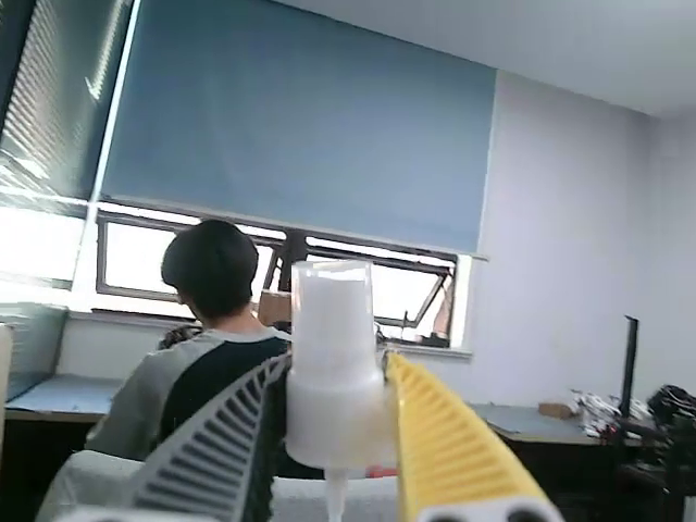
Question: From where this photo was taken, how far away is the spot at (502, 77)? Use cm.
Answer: 239.2

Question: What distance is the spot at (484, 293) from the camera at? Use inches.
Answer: 92.7

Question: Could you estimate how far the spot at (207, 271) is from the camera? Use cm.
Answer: 89.1

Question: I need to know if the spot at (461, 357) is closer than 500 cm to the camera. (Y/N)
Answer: Y.

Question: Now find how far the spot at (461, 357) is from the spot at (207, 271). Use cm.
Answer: 168.1

